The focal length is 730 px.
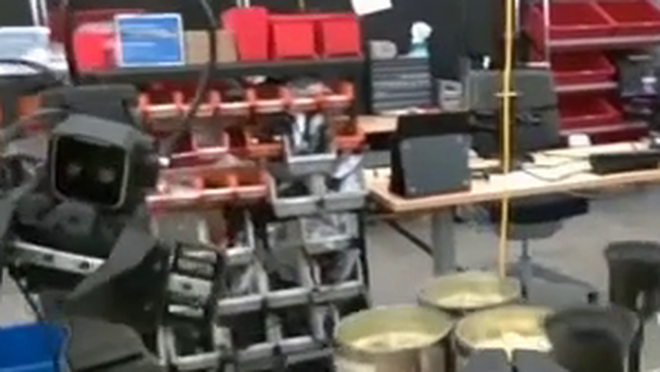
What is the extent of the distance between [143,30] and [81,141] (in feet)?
6.093

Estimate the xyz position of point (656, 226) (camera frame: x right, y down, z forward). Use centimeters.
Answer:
(195.8, 23.3, 409.3)

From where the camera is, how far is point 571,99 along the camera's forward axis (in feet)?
16.217

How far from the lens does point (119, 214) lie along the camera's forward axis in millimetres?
479

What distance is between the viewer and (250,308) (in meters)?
2.348

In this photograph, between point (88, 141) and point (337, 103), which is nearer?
point (88, 141)

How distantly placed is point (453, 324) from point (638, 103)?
4.392m

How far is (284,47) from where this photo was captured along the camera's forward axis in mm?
2315

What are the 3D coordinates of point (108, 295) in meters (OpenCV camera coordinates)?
(-0.120, 0.061, 0.415)

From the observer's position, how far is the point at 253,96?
229.5cm

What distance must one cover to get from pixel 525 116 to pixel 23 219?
2948 millimetres

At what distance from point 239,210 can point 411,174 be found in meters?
0.565

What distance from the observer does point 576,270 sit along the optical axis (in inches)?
140.48

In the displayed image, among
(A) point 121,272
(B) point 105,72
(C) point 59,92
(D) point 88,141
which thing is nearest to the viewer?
(A) point 121,272

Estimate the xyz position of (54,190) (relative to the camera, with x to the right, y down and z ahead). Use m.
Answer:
(-0.166, 0.004, 0.471)

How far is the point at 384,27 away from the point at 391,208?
310.7cm

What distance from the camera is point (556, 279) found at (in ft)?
11.384

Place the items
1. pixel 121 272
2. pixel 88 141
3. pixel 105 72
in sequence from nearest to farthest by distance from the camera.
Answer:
pixel 121 272 → pixel 88 141 → pixel 105 72

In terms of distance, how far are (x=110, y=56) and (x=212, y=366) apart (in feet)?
3.251

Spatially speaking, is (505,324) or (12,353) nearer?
(505,324)

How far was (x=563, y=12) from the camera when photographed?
5184 millimetres

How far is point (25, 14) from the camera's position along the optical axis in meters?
4.440
